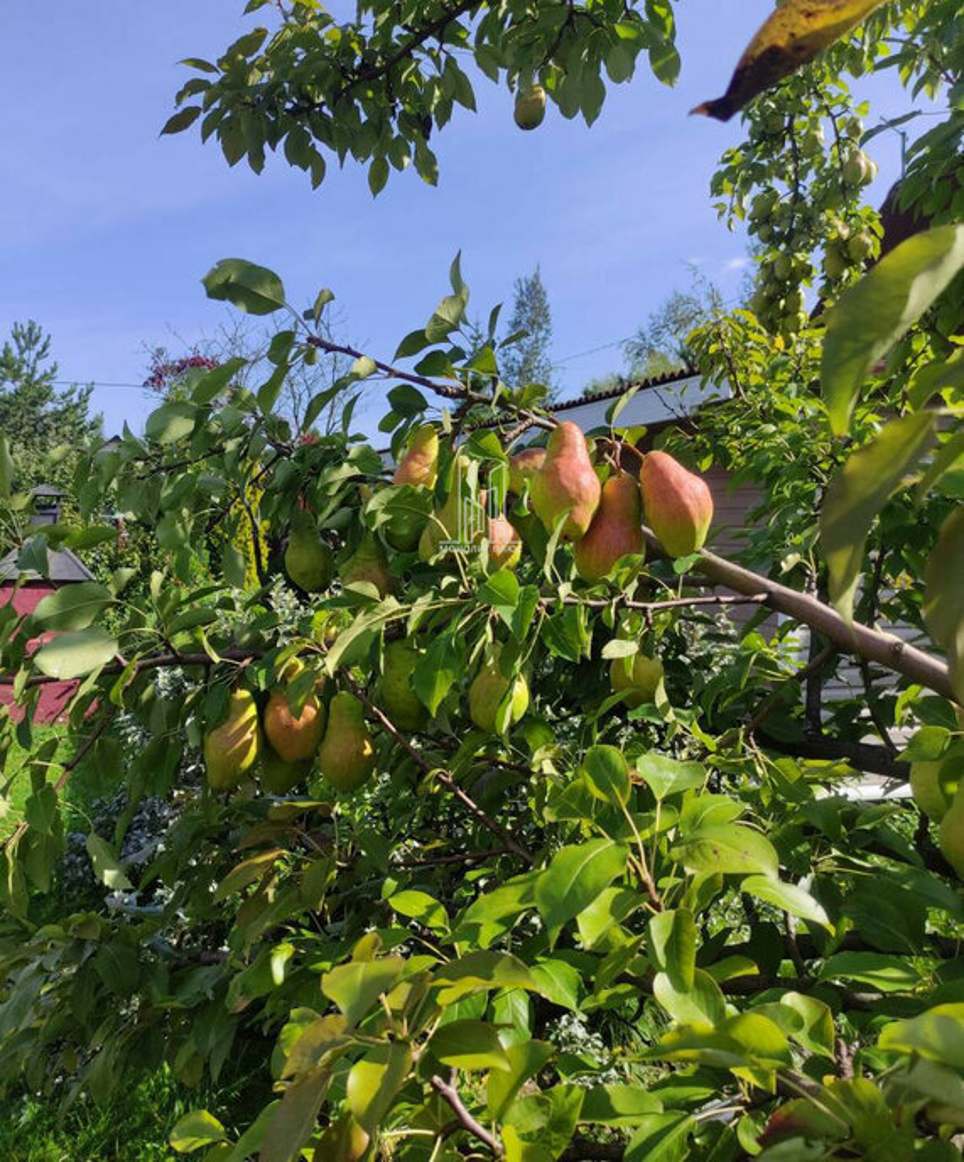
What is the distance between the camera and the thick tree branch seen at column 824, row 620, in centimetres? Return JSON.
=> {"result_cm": 91.9}
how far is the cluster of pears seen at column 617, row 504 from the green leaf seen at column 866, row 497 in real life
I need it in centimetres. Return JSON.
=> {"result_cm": 52.6}
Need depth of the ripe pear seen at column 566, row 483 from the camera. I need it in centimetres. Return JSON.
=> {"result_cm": 96.0}
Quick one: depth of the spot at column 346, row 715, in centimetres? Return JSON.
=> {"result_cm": 108.4}
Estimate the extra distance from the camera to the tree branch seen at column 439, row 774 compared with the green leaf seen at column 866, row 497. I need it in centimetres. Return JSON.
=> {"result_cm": 53.6}
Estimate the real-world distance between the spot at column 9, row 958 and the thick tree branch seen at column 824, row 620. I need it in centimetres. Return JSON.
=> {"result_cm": 83.4}
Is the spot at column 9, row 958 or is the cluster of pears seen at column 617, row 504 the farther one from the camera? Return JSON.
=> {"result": "spot at column 9, row 958"}
